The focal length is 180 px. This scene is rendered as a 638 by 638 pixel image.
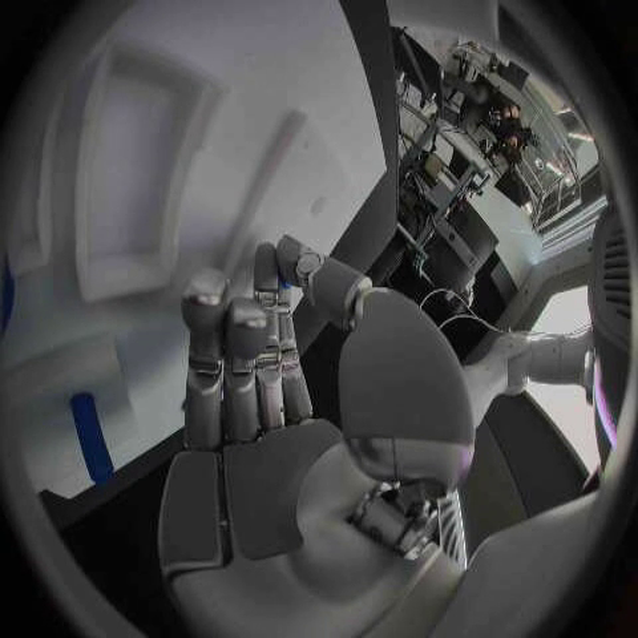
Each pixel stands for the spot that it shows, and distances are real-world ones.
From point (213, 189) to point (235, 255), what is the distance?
0.042m

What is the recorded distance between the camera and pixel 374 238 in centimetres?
38.4

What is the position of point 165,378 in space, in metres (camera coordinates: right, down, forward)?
(-0.134, 0.043, 0.123)

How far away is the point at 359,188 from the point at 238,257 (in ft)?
0.467

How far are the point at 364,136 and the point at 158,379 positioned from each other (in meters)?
0.241

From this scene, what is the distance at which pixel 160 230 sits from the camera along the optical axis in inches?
2.33

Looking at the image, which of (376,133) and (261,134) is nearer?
(261,134)

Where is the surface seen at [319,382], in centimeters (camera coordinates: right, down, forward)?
(4.2, 42.6, 144.0)

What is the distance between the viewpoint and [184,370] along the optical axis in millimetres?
142

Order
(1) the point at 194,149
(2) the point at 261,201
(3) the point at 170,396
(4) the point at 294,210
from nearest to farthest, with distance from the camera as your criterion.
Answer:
(1) the point at 194,149 < (2) the point at 261,201 < (4) the point at 294,210 < (3) the point at 170,396

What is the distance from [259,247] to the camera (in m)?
0.107

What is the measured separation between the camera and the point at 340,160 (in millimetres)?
117

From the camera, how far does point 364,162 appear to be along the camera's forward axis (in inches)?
5.69

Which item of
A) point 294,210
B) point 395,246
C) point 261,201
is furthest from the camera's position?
point 395,246

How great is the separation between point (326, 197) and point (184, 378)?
0.194 meters

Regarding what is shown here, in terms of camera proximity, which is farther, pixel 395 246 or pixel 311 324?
pixel 395 246

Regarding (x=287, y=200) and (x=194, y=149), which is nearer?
(x=194, y=149)

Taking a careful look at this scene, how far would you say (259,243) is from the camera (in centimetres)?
11.5

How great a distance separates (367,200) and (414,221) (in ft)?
3.824

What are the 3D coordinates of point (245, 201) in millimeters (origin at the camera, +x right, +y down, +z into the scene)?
(-39, -52, 87)

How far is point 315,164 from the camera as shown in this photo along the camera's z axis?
0.100 meters

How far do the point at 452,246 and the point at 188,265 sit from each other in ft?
4.257

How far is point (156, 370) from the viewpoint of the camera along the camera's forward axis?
0.352ft
